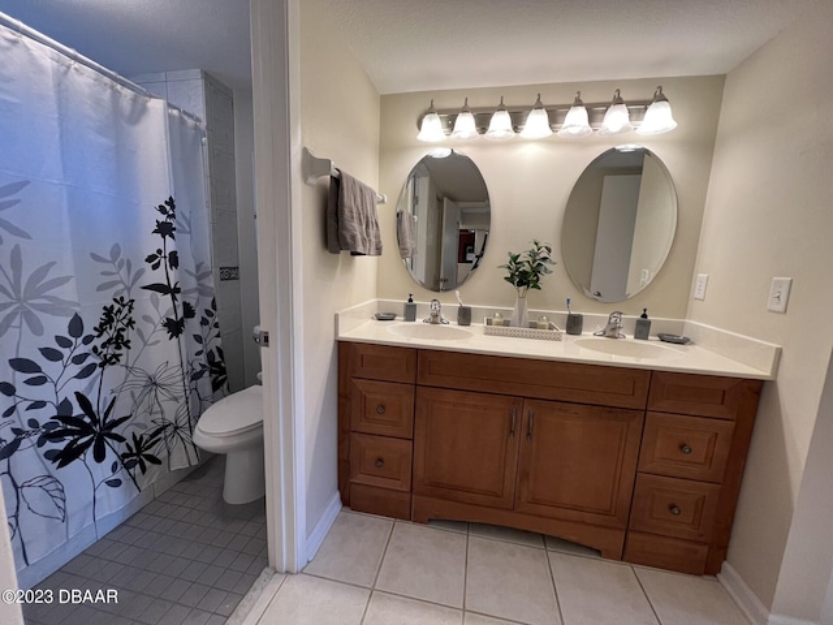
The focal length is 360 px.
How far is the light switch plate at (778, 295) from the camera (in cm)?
126.2
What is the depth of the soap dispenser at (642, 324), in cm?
179.0
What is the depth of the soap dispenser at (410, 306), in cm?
201.4
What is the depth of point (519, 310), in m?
1.865
